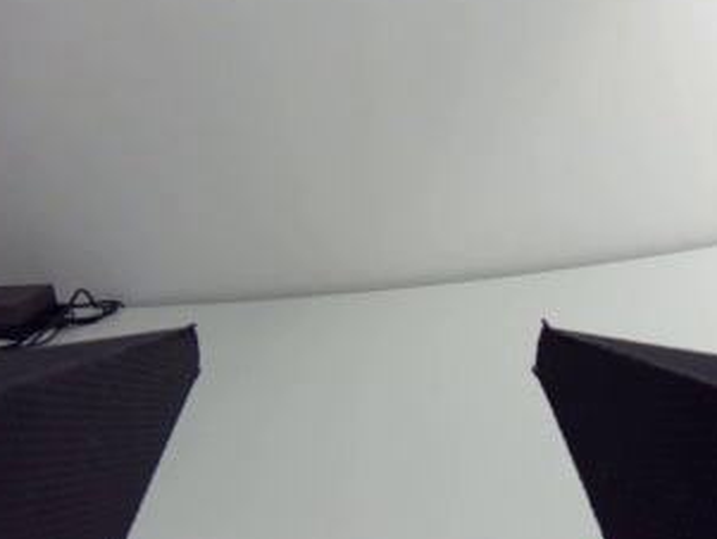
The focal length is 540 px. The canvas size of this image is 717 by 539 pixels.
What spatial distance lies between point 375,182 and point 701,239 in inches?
22.60

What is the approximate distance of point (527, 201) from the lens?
77.9 centimetres

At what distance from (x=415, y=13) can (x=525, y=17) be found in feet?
0.538

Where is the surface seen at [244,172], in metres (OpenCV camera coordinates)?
(-0.168, -0.139, 0.771)

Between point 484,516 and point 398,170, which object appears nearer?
point 484,516

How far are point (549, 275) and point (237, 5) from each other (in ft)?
1.995

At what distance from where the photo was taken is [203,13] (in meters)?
0.702

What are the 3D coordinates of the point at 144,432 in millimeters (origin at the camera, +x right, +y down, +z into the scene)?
(-36, 29, 85)

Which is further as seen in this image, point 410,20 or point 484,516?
point 410,20

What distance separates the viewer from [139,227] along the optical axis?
2.616ft

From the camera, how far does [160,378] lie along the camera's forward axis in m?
0.092

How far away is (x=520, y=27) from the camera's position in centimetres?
70.5

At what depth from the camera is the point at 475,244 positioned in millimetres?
799

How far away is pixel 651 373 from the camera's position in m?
0.070

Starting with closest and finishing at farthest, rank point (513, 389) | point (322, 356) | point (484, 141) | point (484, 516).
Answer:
point (484, 516)
point (513, 389)
point (322, 356)
point (484, 141)

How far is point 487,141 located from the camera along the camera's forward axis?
755 mm

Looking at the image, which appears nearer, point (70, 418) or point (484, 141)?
point (70, 418)

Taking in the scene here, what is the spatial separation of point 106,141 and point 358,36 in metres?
0.419

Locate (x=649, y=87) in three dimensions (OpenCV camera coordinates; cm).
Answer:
(45.9, -27.3, 72.6)

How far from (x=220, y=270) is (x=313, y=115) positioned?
0.275 m

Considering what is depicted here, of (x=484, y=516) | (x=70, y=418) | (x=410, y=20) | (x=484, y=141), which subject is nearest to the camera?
(x=70, y=418)

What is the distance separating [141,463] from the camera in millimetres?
84

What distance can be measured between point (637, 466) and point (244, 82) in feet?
2.472
